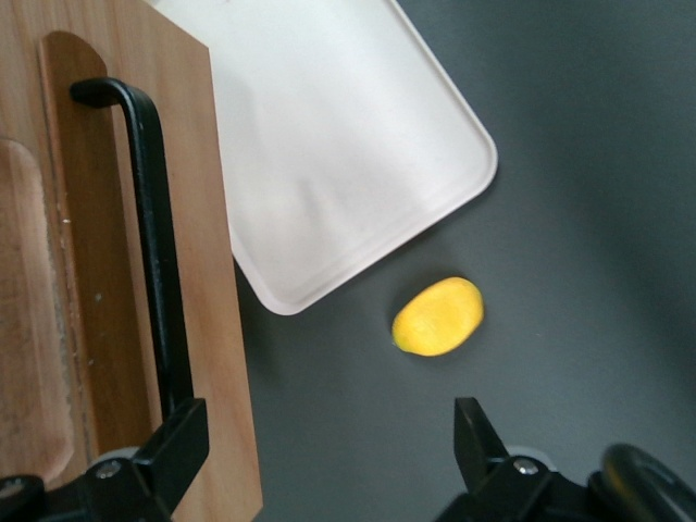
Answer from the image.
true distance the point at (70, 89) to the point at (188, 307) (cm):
10.0
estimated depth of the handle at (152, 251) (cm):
15.1
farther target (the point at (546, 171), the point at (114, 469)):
point at (546, 171)
